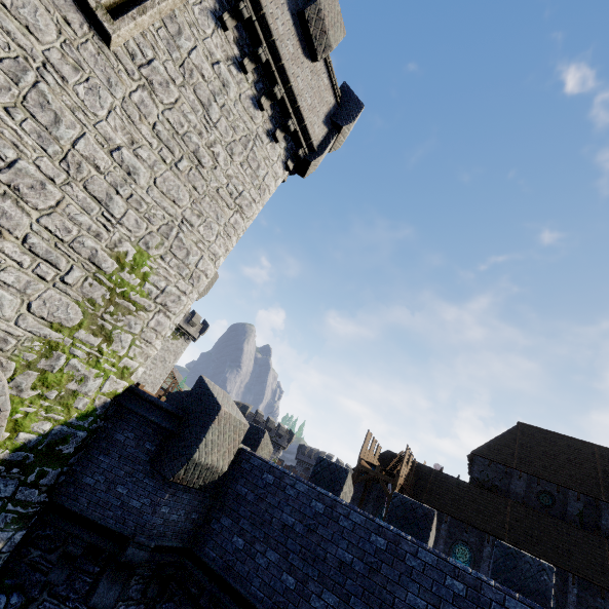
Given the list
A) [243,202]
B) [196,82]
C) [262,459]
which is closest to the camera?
[196,82]

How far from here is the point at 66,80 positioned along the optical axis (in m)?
5.81

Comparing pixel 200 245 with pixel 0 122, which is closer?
pixel 0 122

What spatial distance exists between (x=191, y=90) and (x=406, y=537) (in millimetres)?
11018

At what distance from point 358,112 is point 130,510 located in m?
14.3

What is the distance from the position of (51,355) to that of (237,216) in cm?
564

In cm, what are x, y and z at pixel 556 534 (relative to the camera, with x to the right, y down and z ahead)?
(1867, 1706, 2448)

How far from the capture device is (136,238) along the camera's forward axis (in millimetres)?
7269

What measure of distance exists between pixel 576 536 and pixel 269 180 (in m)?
32.9

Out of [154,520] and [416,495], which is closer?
[154,520]

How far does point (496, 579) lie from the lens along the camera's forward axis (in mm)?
8941

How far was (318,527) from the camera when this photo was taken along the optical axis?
7468 mm

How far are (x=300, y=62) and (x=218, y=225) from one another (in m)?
5.96

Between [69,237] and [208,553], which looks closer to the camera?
[69,237]

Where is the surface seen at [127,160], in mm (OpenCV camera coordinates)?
(-3703, -3017, 6873)

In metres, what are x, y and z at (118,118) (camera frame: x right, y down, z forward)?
(-3.75, -3.75, 6.60)

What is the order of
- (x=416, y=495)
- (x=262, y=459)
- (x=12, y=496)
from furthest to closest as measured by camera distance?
(x=416, y=495) > (x=262, y=459) > (x=12, y=496)

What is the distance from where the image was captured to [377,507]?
28972 mm

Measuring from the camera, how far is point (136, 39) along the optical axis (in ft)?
21.8

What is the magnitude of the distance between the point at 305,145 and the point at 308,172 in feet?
3.05

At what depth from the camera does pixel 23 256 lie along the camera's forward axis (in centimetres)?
571

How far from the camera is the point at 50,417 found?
6.45 meters

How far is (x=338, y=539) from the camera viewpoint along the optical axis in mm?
7194
